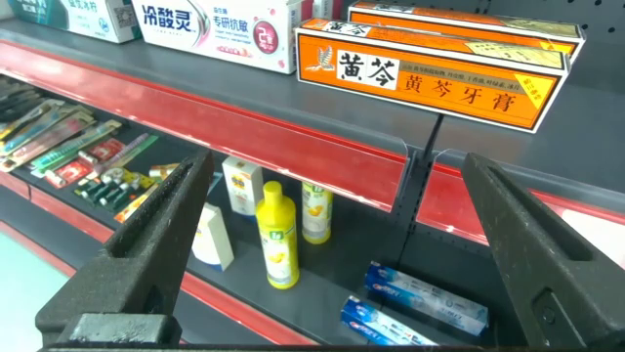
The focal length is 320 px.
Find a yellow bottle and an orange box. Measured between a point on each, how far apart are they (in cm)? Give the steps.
Yellow bottle: pixel (276, 206), depth: about 46.2 cm
Orange box: pixel (550, 35), depth: about 24.9 cm
Difference across the image: about 27.9 cm
Depth difference = 46.2 - 24.9 = 21.3 cm
Straight-line distance = sqrt(difference across the image^2 + depth difference^2) = sqrt(27.9^2 + 21.3^2) = 35.1 cm
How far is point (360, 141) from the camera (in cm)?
22.8
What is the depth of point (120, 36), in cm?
36.1
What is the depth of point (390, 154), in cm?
21.8
